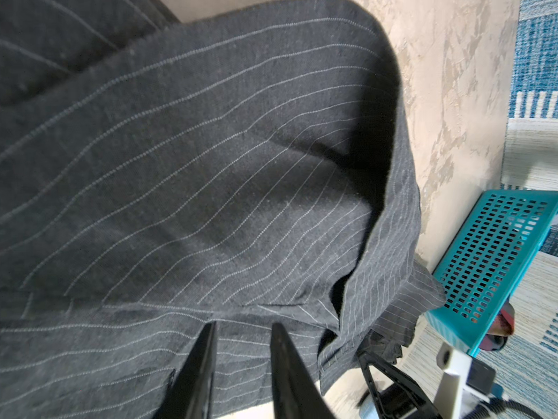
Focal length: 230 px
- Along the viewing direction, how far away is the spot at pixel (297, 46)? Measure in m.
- 0.111m.
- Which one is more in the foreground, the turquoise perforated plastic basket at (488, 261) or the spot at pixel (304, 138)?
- The spot at pixel (304, 138).
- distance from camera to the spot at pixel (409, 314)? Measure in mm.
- 439mm.
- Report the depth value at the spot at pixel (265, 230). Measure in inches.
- 4.9in.
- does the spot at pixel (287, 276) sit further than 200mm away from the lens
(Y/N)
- N.
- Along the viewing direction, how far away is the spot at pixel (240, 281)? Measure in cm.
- 12.9cm.
